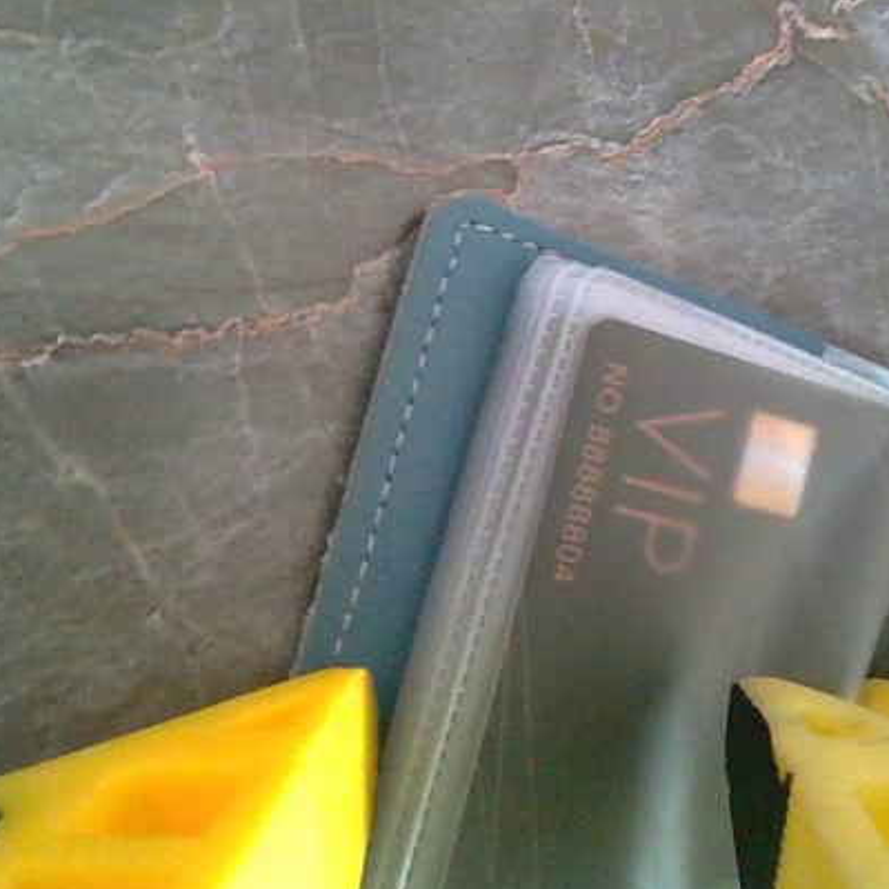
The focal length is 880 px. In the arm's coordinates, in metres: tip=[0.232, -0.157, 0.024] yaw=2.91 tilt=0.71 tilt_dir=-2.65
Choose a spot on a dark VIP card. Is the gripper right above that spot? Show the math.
Dark VIP card: at (734, 536)
Spot straight below the gripper: (535, 715)
Gap right in the picture ≈ 0.024 m
Gap up in the picture ≈ 0.018 m
Picture right, in the arm's axes = (cos(yaw), sin(yaw)) = (cos(2.91), sin(2.91)) = (-0.973, 0.230)
Picture up, in the arm's axes = (-sin(yaw), cos(yaw)) = (-0.230, -0.973)
Move = gap right · picture right + gap up · picture up = 0.024 · (-0.973, 0.230) + 0.018 · (-0.230, -0.973) = (-0.027, -0.012) m
New position = tip + move = (0.232, -0.157) + (-0.027, -0.012) = (0.205, -0.169) m
Distance to move = √((-0.027)² + (-0.012)²) = 0.030 m
Lined up (within 0.02 m)? 0.030 ≥ 0.02, so no
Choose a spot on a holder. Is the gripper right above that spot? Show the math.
Holder: at (401, 470)
Spot straight below the gripper: (535, 715)
Gap right in the picture ≈ -0.012 m
Gap up in the picture ≈ 0.027 m
Picture right, in the arm's axes = (cos(yaw), sin(yaw)) = (cos(2.91), sin(2.91)) = (-0.973, 0.230)
Picture up, in the arm's axes = (-sin(yaw), cos(yaw)) = (-0.230, -0.973)
Move = gap right · picture right + gap up · picture up = -0.012 · (-0.973, 0.230) + 0.027 · (-0.230, -0.973) = (0.005, -0.029) m
New position = tip + move = (0.232, -0.157) + (0.005, -0.029) = (0.237, -0.186) m
Distance to move = √(0.005² + (-0.029)²) = 0.029 m
Lined up (within 0.02 m)? 0.029 ≥ 0.02, so no
